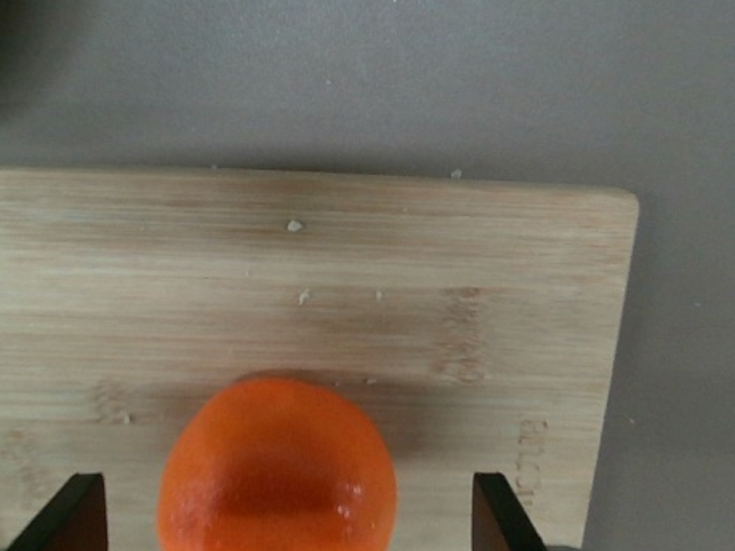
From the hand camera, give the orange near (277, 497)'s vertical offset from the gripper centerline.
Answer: down: 0.2 in
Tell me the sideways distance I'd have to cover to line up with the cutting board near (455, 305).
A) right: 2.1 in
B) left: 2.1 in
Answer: A
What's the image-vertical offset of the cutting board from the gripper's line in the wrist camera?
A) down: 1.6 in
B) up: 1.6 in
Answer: B
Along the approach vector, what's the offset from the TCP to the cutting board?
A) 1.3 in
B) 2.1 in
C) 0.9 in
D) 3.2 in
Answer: B
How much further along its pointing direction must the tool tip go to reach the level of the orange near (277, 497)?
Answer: 0.2 in
